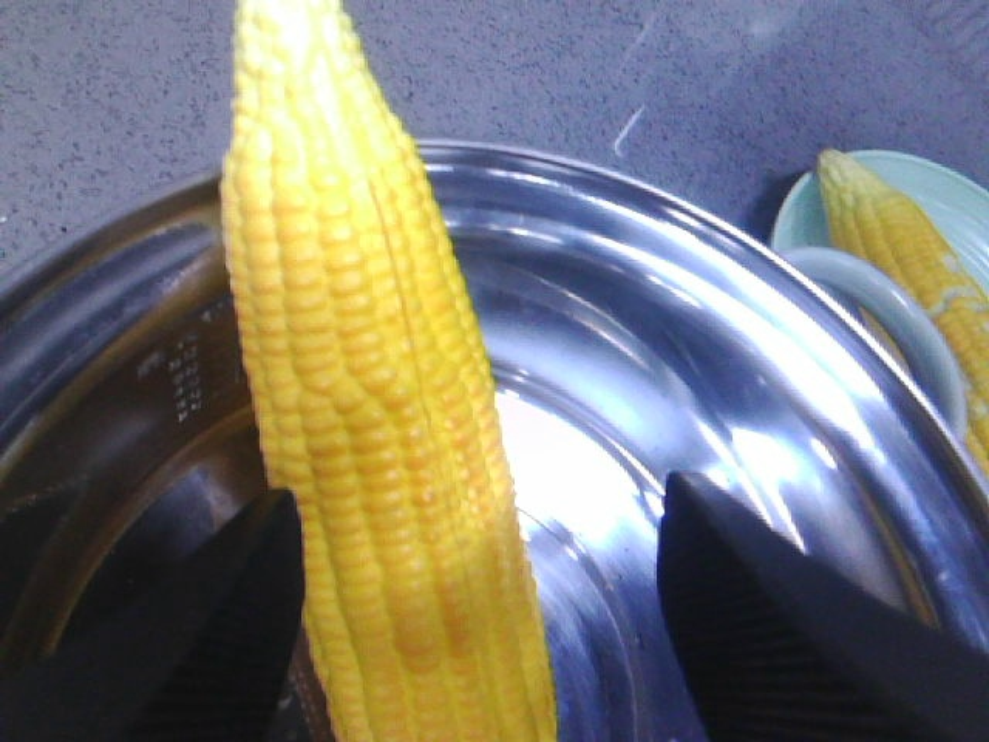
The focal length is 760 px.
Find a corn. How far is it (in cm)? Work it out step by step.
Pixel: (365, 359)
Endpoints: (254, 399), (484, 352)
Apparent size = sqrt((484 - 254)^2 + (399 - 352)^2) = 235 px
Physical size: about 4.2 cm
Depth = focal length * physical size / apparent size = 760 * 4.2 / 235 = 13.6 cm
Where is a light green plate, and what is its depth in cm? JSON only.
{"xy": [949, 197], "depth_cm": 40.3}
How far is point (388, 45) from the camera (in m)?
0.365
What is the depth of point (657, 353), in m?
0.207
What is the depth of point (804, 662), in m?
0.074
